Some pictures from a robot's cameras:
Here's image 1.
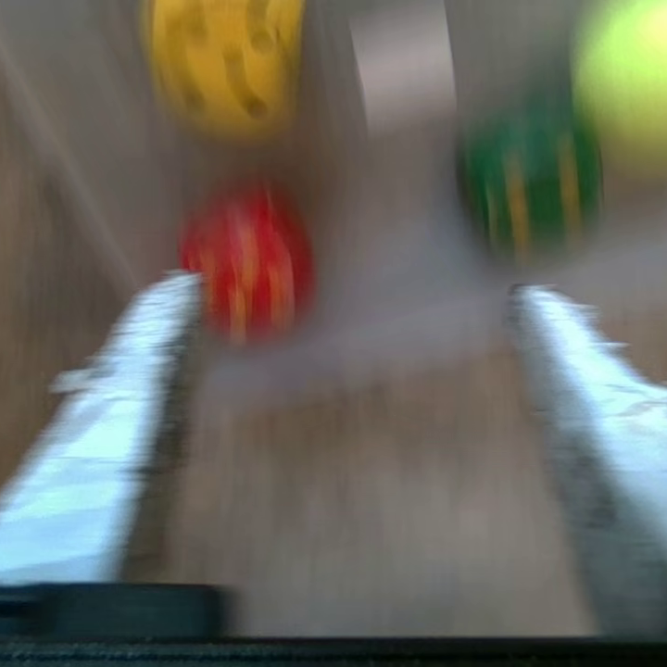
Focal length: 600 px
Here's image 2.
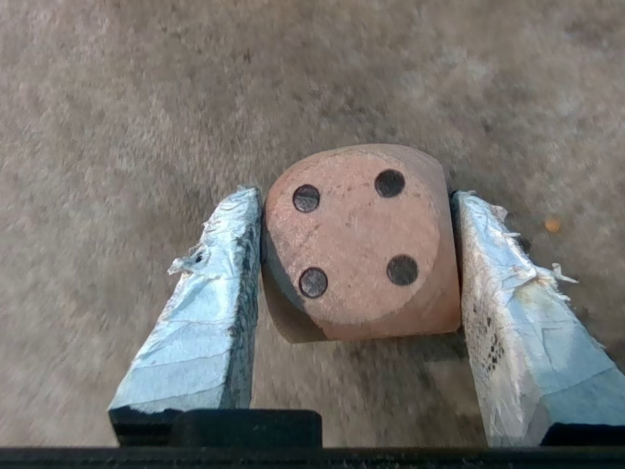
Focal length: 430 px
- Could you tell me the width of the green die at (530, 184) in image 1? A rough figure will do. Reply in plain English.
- The physical width of the green die at (530, 184) in image 1 comes out to 0.06 m.
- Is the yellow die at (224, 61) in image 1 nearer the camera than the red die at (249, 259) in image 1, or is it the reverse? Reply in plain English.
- Of the yellow die at (224, 61) in image 1 and the red die at (249, 259) in image 1, the shallower in depth is the yellow die.
